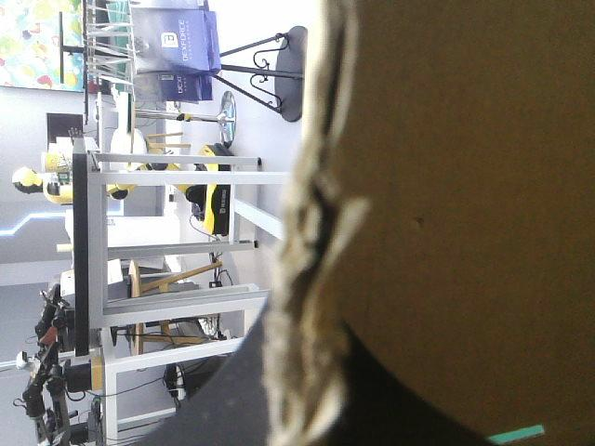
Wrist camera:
What's the camera's distance to the spot at x=88, y=416? Measure in cm. No need to be exact. Write numbers in words.

two hundred twenty-eight centimetres

Ranking the spot at x=173, y=53 and the spot at x=72, y=399 by distance from the camera, which comes out farther?

the spot at x=173, y=53

Depth reading at the spot at x=181, y=83? Measure in cm. No need to be exact. Write numbers in words.

two hundred sixty-four centimetres

Is it the spot at x=95, y=72 or the spot at x=27, y=263 that's farther from the camera?

the spot at x=27, y=263

I'd like to know the distance between the spot at x=27, y=263 and the spot at x=88, y=416. Measure in cm. No need to be exact. Write numbers in words.

four hundred twenty-two centimetres

How far is it from the spot at x=95, y=72 over to the spot at x=181, y=83? Measure in cm. No need to be exact. Write numbers in words.

sixty-five centimetres

Work out how far the spot at x=72, y=399 is from the spot at x=173, y=53. Measure in cm. No need to be exact. Write numbers in words.

one hundred eighty centimetres

